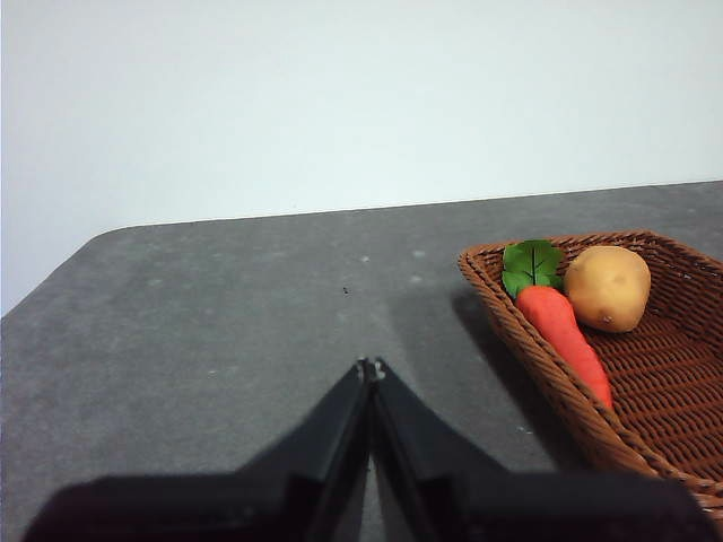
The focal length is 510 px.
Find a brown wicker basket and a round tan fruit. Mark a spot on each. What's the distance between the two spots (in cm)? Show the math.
Brown wicker basket: pixel (663, 366), depth ≈ 36.3 cm
Round tan fruit: pixel (608, 277), depth ≈ 38.2 cm
Offset in the image plane ≈ 6.9 cm
Depth offset = 38.2 - 36.3 = 1.9 cm
Distance = √(offset in the image plane² + depth offset²) = √(6.9² + 1.9²) = 7.2 cm
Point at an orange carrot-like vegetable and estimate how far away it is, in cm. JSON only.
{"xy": [543, 305], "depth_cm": 38.0}
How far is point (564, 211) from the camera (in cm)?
72.2
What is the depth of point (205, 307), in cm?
49.9
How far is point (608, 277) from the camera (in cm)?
38.2
